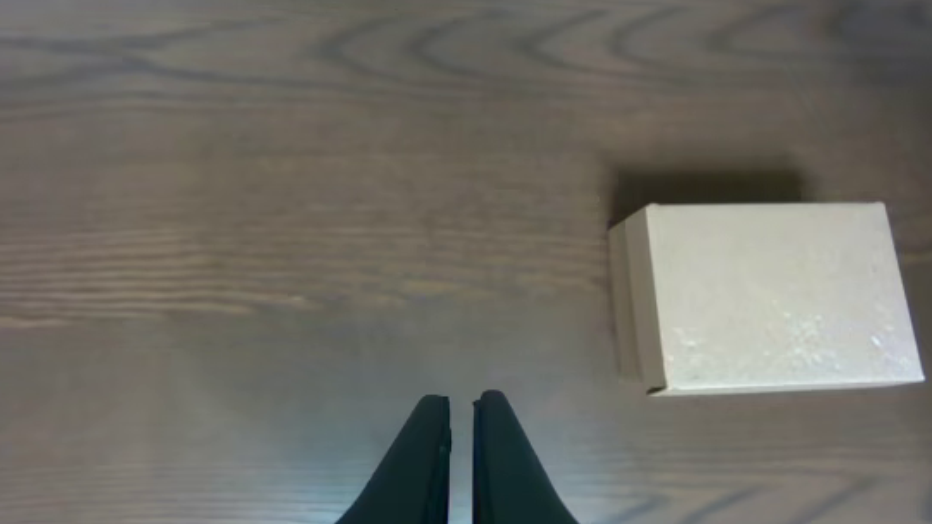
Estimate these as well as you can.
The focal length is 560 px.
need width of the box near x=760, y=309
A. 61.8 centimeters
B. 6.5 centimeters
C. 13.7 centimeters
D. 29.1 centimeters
C
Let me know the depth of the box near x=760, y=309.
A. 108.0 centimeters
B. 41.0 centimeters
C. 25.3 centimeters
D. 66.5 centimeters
B
